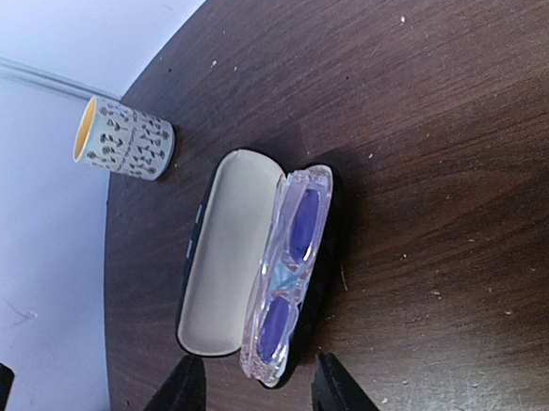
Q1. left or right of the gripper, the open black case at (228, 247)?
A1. left

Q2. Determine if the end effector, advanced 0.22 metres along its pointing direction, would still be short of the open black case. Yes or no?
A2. no

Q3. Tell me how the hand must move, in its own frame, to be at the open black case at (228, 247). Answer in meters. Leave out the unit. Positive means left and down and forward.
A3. (0.019, 0.031, 0.122)

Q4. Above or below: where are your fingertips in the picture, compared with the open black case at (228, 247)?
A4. below

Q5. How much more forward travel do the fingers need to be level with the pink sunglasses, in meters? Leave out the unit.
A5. 0.108

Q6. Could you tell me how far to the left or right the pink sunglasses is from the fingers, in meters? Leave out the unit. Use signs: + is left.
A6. -0.020

